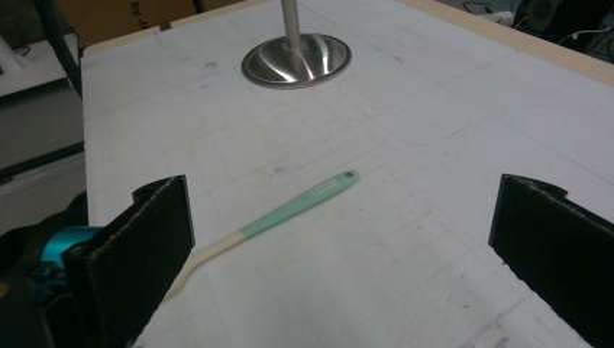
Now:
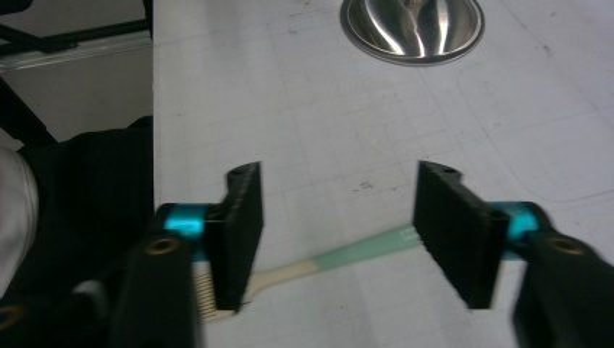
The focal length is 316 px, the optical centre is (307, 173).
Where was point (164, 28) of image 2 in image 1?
[93, 105]
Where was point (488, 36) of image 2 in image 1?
[355, 59]
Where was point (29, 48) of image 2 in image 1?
out of view
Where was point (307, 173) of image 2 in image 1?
[228, 173]
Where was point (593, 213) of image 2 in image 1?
[455, 145]
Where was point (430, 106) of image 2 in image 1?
[321, 108]
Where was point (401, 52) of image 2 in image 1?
[293, 80]
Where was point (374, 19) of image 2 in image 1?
[269, 63]
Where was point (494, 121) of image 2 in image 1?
[371, 106]
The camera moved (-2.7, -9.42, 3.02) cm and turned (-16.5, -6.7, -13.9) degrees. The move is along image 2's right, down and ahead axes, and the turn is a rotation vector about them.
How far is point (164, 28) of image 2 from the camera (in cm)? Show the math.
Match in image 1: (93, 105)
Lens distortion: small
Corrected for the turn = (93, 105) rotated by (16.5, 6.7, 13.9) degrees = (154, -41)
Shift in y = -41 − 28 = -69 px
Pixels from centre = -41 − 173 = -214 px
Depth = (focal length × move down − pixels from centre × move ahead) ÷ shift = (316 × (-9.42) − (-214) × 3.02) ÷ (-69) = (-2976.72 − (-646.28)) ÷ (-69) = -2330.44 ÷ (-69) = 33.8 cm
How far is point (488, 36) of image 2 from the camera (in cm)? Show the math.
Match in image 1: (355, 59)
Lens distortion: small
Corrected for the turn = (355, 59) rotated by (16.5, 6.7, 13.9) degrees = (449, -41)
Shift in y = -41 − 36 = -77 px
Pixels from centre = -41 − 173 = -214 px
Depth = (focal length × move down − pixels from centre × move ahead) ÷ shift = (316 × (-9.42) − (-214) × 3.02) ÷ (-77) = (-2976.72 − (-646.28)) ÷ (-77) = -2330.44 ÷ (-77) = 30.3 cm
